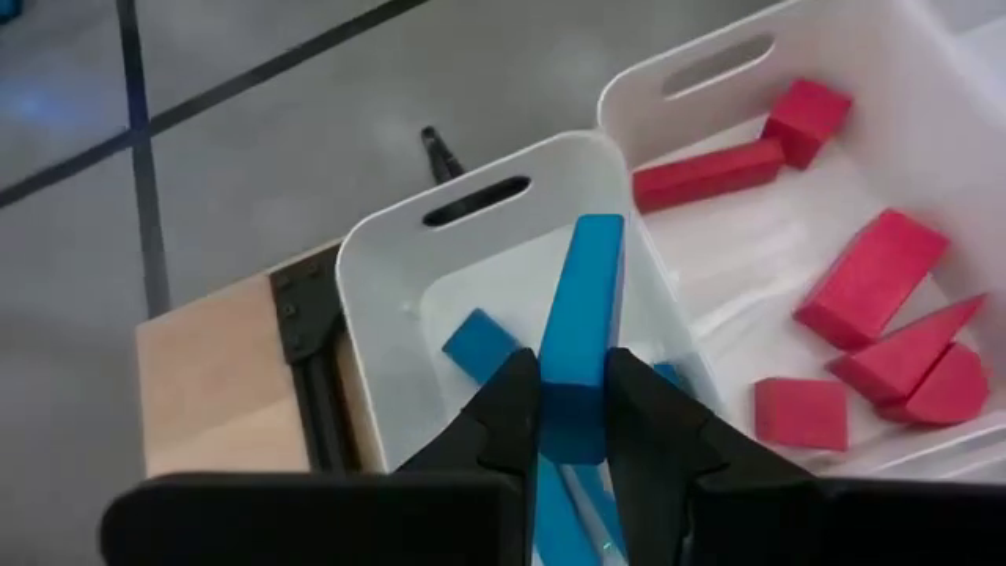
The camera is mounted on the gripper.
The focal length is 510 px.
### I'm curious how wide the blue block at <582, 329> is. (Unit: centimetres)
1.5 cm

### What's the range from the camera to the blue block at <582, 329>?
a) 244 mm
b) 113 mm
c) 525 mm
b

